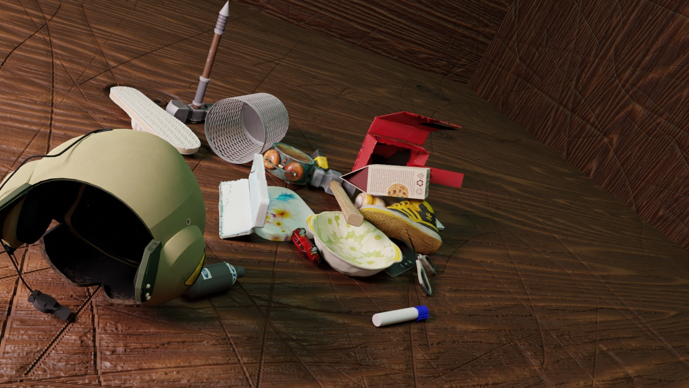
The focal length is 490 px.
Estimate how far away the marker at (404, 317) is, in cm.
94.7
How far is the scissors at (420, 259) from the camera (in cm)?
110.3
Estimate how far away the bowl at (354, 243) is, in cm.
104.1
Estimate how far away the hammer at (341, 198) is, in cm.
114.7
